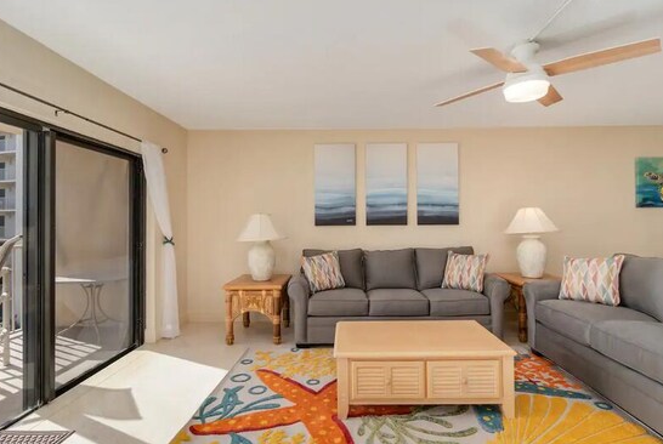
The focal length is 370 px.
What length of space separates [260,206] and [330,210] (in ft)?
2.86

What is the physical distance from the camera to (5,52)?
227 centimetres

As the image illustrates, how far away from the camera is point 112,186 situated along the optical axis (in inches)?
138

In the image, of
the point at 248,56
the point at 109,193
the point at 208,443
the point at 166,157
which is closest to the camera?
the point at 208,443

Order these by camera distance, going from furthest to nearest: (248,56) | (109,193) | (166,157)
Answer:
(166,157), (109,193), (248,56)

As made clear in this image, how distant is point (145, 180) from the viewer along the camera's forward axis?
385cm

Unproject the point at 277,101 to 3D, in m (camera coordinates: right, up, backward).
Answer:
(-0.50, 1.14, -3.57)

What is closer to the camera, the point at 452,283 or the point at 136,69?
the point at 136,69

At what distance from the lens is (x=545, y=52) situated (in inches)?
96.1

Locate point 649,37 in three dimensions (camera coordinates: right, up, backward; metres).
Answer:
(2.00, 1.17, -2.25)

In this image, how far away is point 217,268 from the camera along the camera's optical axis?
15.3ft

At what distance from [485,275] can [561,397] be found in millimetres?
1509

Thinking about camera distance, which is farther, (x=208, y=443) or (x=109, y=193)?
(x=109, y=193)

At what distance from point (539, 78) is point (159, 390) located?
3298 millimetres

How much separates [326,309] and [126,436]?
1.83 metres

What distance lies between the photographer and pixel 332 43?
7.85ft

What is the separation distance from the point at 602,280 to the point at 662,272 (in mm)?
402

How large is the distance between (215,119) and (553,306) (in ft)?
12.5

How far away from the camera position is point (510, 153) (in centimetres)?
447

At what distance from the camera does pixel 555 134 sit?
14.5 feet

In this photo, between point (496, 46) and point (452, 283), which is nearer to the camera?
point (496, 46)

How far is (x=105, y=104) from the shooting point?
319 centimetres

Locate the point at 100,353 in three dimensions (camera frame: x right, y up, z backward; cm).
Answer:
(-196, -112, -330)
